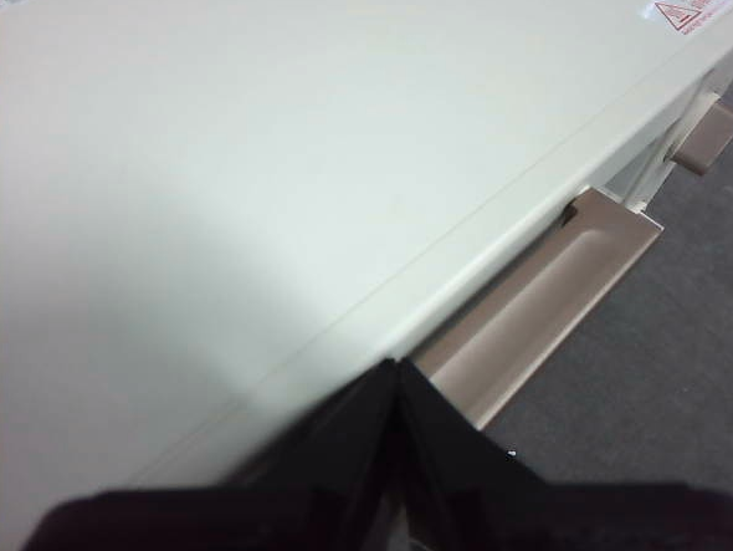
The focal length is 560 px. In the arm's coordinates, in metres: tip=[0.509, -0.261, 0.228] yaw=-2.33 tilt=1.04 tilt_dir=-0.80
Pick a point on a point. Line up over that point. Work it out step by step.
Point: pixel (396, 365)
Going straight down, the gripper lands at: (400, 400)
Gap right in the picture ≈ -0.001 m
Gap up in the picture ≈ 0.008 m
Picture right, in the arm's axes = (cos(yaw), sin(yaw)) = (cos(-2.33), sin(-2.33)) = (-0.688, -0.725)
Picture up, in the arm's axes = (-sin(yaw), cos(yaw)) = (0.725, -0.688)
Move = gap right * picture right + gap up * picture up = -0.001 * (-0.688, -0.725) + 0.008 * (0.725, -0.688) = (0.006, -0.005) m
Target = tip + move = (0.509, -0.261) + (0.006, -0.005) = (0.515, -0.266) m
Distance to move = sqrt(0.006^2 + (-0.005)^2) = 0.008 m
Lined up already (within 0.02 m)? 0.008 < 0.02, so yes
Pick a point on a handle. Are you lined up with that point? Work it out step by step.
Handle: pixel (534, 312)
Going straight down, the gripper lands at: (400, 400)
Gap right in the picture ≈ 0.038 m
Gap up in the picture ≈ 0.032 m
Picture right, in the arm's axes = (cos(yaw), sin(yaw)) = (cos(-2.33), sin(-2.33)) = (-0.688, -0.725)
Picture up, in the arm's axes = (-sin(yaw), cos(yaw)) = (0.725, -0.688)
Move = gap right * picture right + gap up * picture up = 0.038 * (-0.688, -0.725) + 0.032 * (0.725, -0.688) = (-0.003, -0.050) m
Target = tip + move = (0.509, -0.261) + (-0.003, -0.050) = (0.506, -0.311) m
Distance to move = sqrt((-0.003)^2 + (-0.050)^2) = 0.050 m
Lined up (within 0.02 m)? 0.050 >= 0.02, so no
